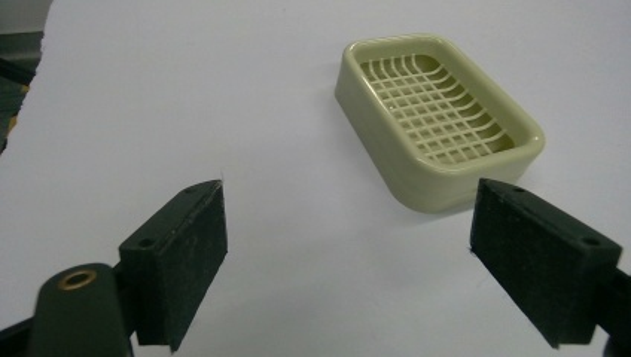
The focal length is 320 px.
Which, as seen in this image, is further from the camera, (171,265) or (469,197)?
(469,197)

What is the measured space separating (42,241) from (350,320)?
0.151 meters

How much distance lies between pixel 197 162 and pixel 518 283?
0.547ft

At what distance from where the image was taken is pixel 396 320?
0.144m

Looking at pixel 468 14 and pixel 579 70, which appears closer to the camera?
pixel 579 70

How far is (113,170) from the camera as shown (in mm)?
182

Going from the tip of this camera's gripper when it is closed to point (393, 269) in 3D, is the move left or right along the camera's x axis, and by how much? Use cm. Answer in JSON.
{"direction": "right", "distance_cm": 2.9}

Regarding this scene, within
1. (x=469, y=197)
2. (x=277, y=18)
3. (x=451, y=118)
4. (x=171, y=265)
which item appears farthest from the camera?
(x=277, y=18)

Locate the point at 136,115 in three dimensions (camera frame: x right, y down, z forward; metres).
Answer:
(-0.117, -0.041, 0.209)

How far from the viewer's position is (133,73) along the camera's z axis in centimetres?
23.4

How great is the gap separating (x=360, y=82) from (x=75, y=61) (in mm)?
212

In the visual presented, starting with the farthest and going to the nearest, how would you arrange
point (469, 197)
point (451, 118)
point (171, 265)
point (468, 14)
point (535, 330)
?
point (468, 14), point (451, 118), point (469, 197), point (535, 330), point (171, 265)

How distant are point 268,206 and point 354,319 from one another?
7.2cm

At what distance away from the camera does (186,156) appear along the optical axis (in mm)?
192

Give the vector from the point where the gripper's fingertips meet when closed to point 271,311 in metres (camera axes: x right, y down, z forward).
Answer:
(-0.029, 0.052, 0.030)

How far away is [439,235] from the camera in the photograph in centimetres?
17.1

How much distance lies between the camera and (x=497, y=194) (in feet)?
0.280

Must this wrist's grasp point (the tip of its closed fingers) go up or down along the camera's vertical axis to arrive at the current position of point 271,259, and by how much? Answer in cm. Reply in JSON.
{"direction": "down", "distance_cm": 3.2}

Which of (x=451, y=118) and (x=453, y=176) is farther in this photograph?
(x=451, y=118)

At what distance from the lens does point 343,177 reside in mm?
190

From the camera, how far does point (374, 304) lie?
0.148 metres

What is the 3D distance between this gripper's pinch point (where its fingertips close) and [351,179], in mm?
78

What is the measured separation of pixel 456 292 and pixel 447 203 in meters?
0.046

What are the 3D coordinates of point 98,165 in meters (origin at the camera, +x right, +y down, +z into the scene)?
(-0.124, -0.007, 0.183)

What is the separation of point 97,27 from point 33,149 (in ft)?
0.445

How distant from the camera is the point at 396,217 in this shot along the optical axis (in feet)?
0.579

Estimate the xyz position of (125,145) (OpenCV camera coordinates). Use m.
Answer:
(-0.115, -0.020, 0.194)
